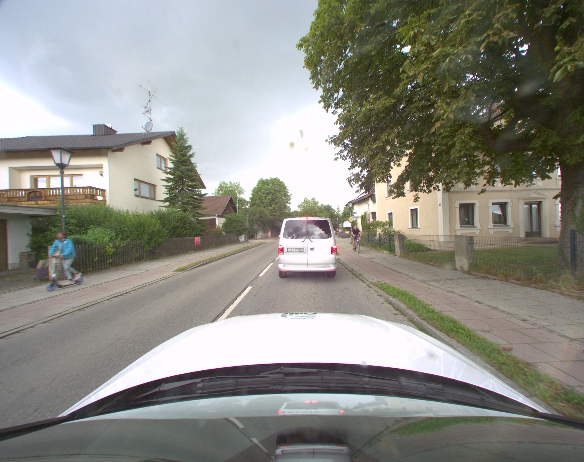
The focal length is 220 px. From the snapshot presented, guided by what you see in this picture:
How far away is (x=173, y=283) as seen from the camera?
6.62 m

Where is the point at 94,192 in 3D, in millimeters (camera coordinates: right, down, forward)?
(-12314, -2272, 13365)

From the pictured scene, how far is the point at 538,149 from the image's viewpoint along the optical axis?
16.5 feet

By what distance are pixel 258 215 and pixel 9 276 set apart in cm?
2969

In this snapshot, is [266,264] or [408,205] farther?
[408,205]

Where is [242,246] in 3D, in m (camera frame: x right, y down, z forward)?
(-5.04, 1.61, 20.76)

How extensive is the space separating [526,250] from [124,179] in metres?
23.9

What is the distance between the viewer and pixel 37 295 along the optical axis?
548cm

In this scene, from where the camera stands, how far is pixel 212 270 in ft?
28.9

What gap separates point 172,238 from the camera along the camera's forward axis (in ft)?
49.1

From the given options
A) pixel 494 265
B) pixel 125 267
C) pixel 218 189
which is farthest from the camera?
pixel 218 189

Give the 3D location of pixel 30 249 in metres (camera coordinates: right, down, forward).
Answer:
(-13.12, 0.96, 10.82)

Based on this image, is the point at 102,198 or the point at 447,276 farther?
the point at 102,198

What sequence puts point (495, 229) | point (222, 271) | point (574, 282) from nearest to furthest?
point (574, 282) → point (222, 271) → point (495, 229)

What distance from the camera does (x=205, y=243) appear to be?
17.6 m

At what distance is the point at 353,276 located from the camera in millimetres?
7339

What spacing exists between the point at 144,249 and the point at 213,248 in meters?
7.97

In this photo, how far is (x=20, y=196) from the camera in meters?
13.1

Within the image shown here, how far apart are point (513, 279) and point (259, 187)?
165 feet

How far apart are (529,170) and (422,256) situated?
213 inches

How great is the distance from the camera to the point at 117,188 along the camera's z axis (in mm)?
14701

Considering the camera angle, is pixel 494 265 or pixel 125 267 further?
pixel 125 267

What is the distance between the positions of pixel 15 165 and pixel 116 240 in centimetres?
1169
